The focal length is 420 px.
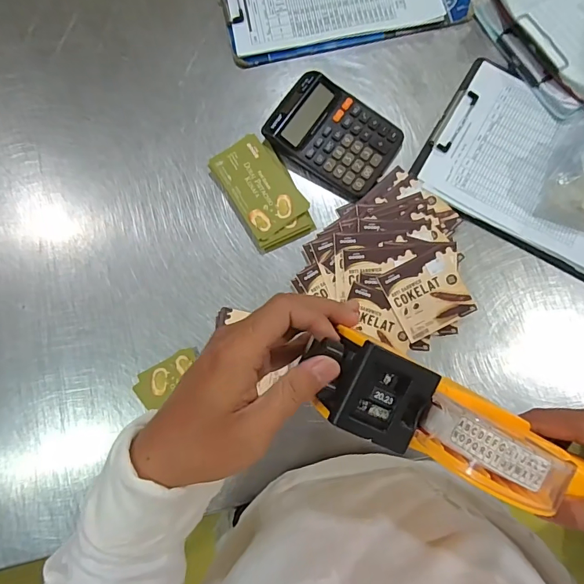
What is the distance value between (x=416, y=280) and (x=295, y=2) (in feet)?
1.445

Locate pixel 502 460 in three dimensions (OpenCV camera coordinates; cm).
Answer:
(10.8, 8.6, 21.3)

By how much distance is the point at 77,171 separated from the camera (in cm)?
57.1

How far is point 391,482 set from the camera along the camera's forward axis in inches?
13.84

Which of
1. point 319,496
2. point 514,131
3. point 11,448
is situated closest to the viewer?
point 319,496

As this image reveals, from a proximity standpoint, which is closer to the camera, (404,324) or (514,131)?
(404,324)

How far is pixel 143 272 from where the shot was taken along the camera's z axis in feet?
1.790

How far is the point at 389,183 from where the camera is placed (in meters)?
0.544

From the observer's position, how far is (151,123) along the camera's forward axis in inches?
22.98

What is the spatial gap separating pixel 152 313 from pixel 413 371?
1.270 ft

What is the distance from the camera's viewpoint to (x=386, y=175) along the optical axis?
55.1 cm

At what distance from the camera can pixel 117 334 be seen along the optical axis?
532mm

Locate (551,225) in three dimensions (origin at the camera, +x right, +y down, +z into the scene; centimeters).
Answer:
(32.7, -8.4, 52.5)

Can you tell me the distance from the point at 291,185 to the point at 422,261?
0.194 meters

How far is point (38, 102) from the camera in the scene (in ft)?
1.926

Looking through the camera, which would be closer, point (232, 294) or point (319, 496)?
point (319, 496)

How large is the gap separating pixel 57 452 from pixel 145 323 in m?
0.181

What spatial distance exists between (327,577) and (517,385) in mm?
349

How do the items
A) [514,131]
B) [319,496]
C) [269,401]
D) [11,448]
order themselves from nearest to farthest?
1. [269,401]
2. [319,496]
3. [11,448]
4. [514,131]

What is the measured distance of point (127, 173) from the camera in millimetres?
570

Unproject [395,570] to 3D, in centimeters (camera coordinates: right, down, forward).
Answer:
(6.4, 17.2, 25.7)

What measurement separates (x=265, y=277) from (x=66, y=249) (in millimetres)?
269

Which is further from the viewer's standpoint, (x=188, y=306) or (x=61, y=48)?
(x=61, y=48)
